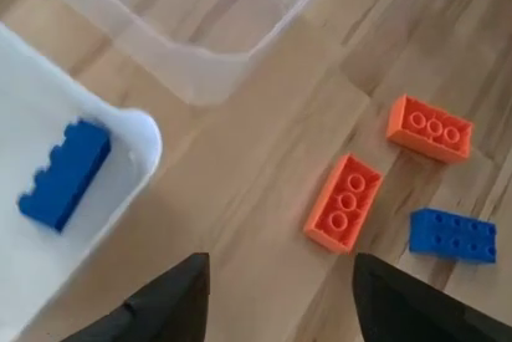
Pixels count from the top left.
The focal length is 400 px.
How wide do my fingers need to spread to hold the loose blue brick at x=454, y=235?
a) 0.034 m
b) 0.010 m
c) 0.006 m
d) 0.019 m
a
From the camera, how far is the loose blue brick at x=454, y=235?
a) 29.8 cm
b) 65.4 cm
a
